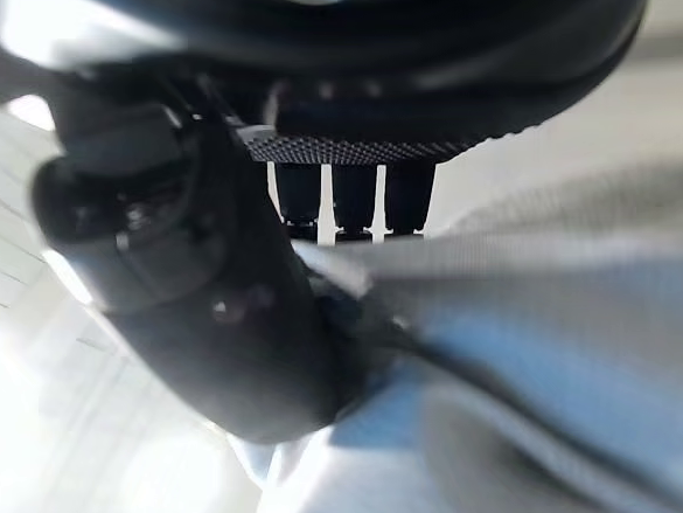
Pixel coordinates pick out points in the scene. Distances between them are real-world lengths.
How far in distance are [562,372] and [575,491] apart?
25 millimetres

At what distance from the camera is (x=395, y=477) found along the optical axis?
0.07 metres

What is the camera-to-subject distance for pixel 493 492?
7.2 cm

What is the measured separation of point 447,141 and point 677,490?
83 millimetres

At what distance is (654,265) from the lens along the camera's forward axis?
0.08 m

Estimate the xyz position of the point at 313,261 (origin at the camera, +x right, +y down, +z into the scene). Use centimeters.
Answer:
(-0.8, 0.1, 9.7)

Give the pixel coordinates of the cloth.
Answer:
[524,368]

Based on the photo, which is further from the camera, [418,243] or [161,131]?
[418,243]

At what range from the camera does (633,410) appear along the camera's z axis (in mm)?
70

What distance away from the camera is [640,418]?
70 millimetres

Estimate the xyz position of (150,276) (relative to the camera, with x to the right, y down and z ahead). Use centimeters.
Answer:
(-2.9, 0.3, 5.3)

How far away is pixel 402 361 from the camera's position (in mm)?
83

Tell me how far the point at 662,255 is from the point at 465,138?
0.190ft

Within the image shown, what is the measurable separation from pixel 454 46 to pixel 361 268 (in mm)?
54

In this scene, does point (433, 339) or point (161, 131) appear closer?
point (161, 131)

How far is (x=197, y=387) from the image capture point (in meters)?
0.07

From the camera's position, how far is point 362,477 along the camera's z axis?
7.7 centimetres
